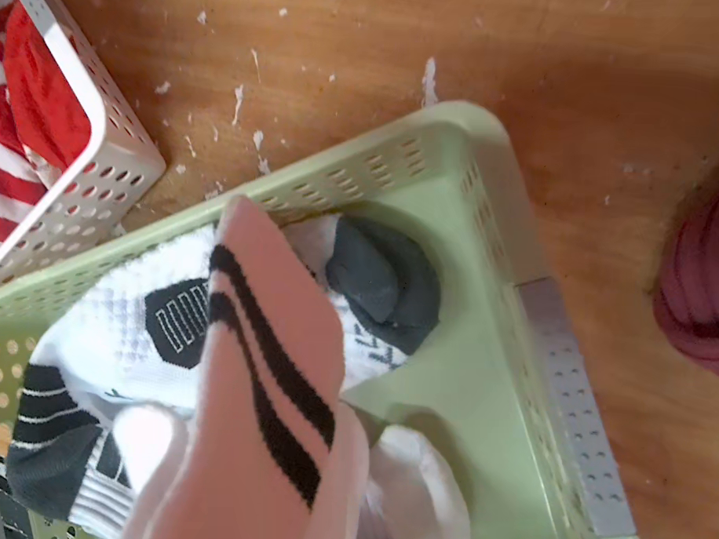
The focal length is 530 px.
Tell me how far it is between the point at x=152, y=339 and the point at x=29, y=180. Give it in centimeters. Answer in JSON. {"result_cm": 14.1}
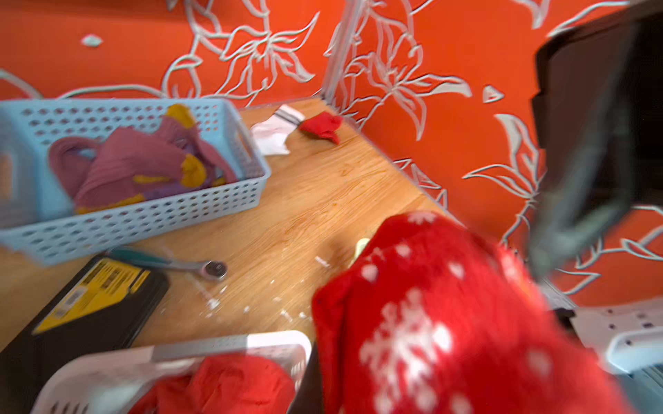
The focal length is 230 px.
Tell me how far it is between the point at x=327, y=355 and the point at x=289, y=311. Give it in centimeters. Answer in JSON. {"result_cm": 30.2}
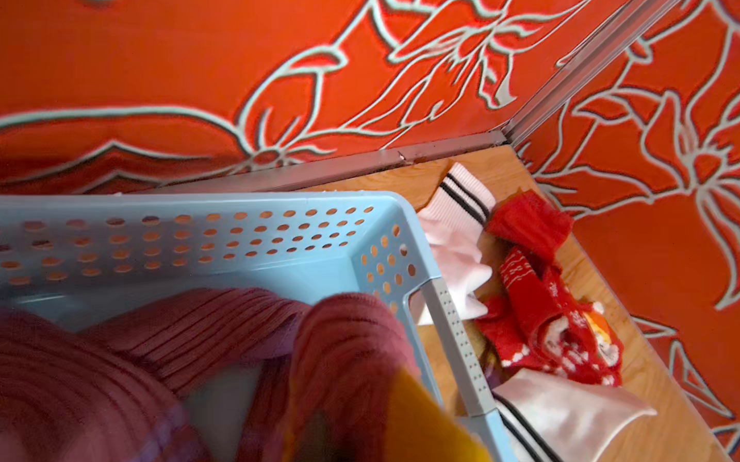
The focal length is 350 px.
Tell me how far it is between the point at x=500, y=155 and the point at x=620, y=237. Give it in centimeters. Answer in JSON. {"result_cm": 22.5}
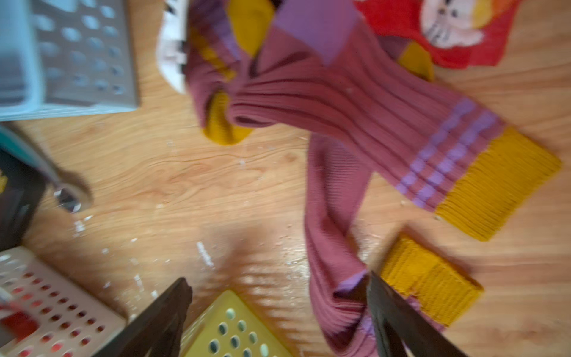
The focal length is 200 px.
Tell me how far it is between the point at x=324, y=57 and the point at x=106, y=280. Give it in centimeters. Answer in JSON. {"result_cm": 34.0}
